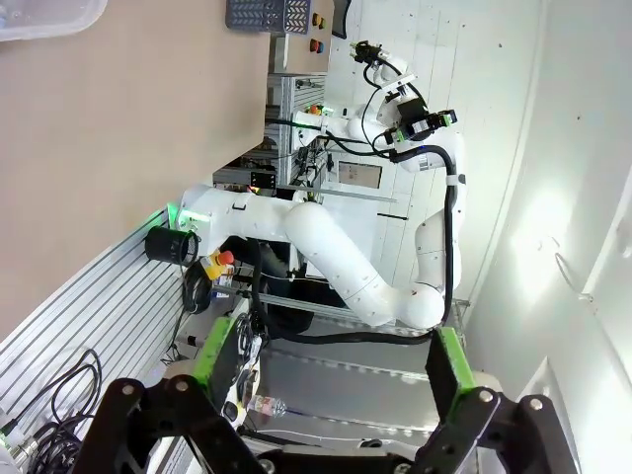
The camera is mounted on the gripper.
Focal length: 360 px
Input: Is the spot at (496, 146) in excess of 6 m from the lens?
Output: no
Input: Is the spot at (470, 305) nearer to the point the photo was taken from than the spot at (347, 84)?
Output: no
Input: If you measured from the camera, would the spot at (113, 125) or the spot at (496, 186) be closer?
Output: spot at (113, 125)
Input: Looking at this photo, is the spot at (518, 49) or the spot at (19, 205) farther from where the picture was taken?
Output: spot at (518, 49)
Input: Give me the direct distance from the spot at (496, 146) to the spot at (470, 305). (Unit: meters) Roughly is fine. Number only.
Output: 1.5
